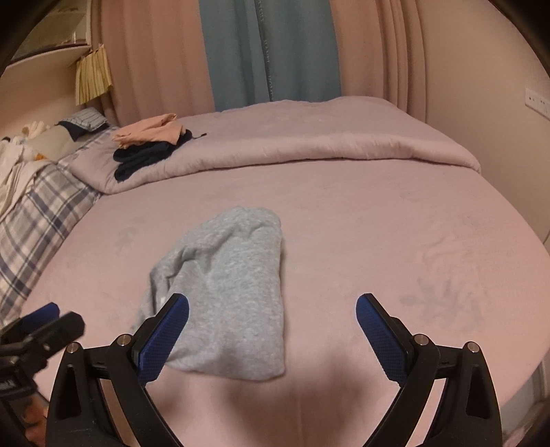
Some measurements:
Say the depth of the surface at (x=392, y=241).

34.3 centimeters

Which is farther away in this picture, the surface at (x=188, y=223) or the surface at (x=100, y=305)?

the surface at (x=188, y=223)

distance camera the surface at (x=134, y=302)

30.6 centimeters

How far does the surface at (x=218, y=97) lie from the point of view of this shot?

112.2 centimeters

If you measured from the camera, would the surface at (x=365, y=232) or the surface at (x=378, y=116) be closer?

the surface at (x=365, y=232)

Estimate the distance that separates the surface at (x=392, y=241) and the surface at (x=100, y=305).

57.5 centimeters

